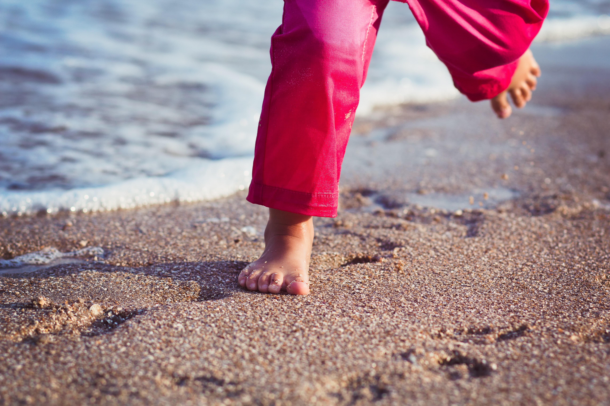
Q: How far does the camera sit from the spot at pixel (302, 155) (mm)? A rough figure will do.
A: The camera is 766mm from the spot at pixel (302, 155).
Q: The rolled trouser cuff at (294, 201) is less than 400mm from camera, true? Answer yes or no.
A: No.
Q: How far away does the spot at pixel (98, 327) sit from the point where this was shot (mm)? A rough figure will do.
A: Roughly 711mm from the viewpoint.
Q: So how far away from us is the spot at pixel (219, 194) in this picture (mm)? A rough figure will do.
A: 1081mm, roughly.
